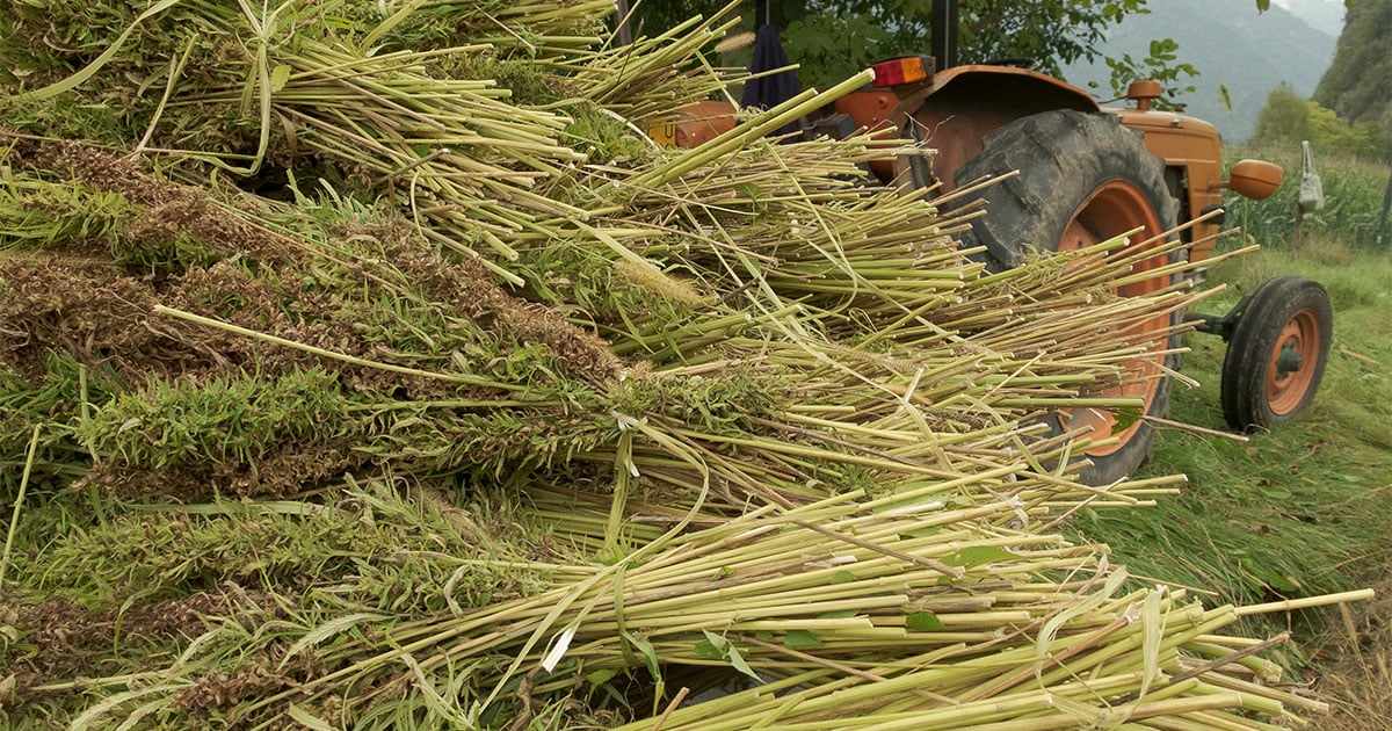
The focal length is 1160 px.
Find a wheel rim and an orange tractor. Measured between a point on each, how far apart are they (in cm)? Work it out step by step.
Wheel rim: pixel (1147, 371), depth ≈ 419.9 cm
Orange tractor: pixel (1086, 209), depth ≈ 420.7 cm
Gap in the image plane ≈ 62.8 cm
Depth gap = 420.7 - 419.9 = 0.8 cm
Straight-line distance = √(gap in the image plane² + depth gap²) = √(62.8² + 0.8²) = 62.8 cm
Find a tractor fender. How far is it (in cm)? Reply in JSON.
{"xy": [976, 110], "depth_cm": 408.8}
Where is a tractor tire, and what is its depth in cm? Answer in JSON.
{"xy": [1070, 216], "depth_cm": 379.0}
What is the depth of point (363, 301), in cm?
200.5
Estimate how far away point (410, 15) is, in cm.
239.6
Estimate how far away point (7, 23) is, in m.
2.070
